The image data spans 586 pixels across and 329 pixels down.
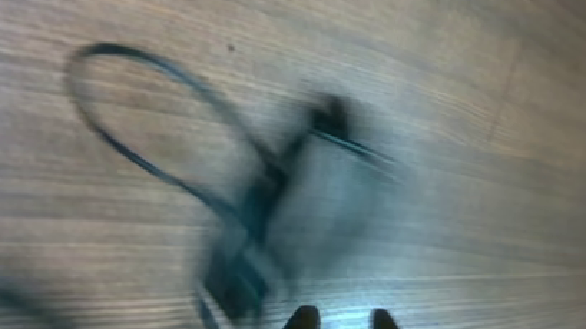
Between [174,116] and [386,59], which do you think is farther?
[386,59]

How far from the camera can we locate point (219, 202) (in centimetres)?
29.4

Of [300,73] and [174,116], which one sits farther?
[300,73]

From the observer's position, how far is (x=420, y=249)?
1.259 ft

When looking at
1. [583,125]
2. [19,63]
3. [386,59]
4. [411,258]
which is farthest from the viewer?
[583,125]

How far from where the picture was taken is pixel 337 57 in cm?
30.6

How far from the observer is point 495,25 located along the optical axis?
36.2cm

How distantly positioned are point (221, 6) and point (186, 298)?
17.8 cm

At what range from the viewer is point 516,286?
0.464 m

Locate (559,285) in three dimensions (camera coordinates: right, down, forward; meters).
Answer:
(0.309, 0.141, 0.504)

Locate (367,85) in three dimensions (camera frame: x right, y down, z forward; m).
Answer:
(0.053, -0.055, 0.321)

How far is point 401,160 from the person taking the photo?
35.2cm

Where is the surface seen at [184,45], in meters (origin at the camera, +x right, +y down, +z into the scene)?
(-0.058, -0.065, 0.263)

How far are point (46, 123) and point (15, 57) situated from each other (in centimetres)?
3.3

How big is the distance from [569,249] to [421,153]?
27.5 centimetres

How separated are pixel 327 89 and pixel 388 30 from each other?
62 millimetres

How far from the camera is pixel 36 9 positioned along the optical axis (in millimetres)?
231

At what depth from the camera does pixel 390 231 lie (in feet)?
1.192

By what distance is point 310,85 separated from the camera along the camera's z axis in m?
0.302

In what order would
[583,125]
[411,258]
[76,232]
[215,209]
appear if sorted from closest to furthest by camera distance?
1. [76,232]
2. [215,209]
3. [411,258]
4. [583,125]

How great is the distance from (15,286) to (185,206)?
9.3 cm

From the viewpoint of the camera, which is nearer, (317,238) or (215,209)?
(215,209)
